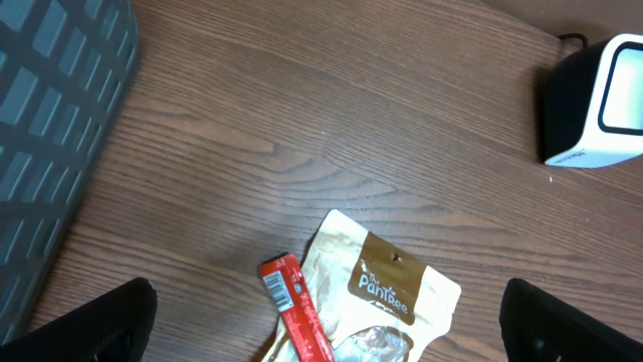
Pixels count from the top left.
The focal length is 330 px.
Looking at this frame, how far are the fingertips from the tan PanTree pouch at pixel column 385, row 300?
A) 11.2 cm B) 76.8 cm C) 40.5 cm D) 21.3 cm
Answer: D
